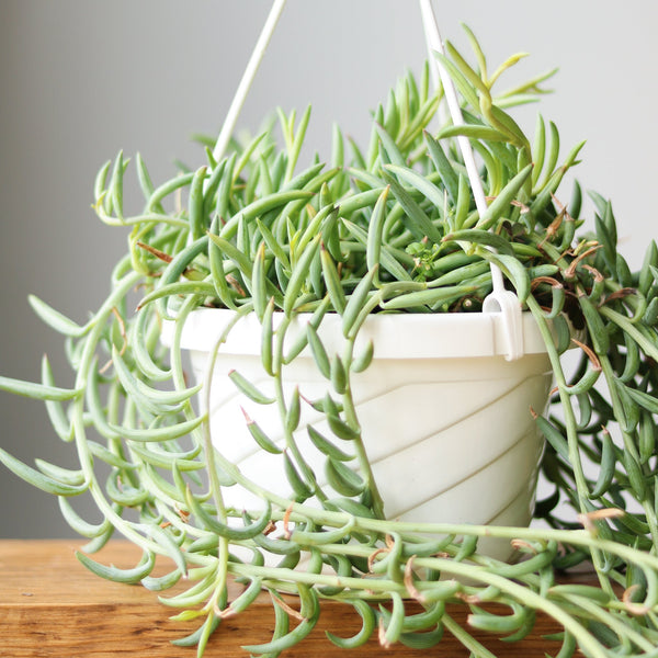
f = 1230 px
object length the pot rim @ 375,328 ... 6 in
the white plastic pot @ 401,411 len ... 6 in
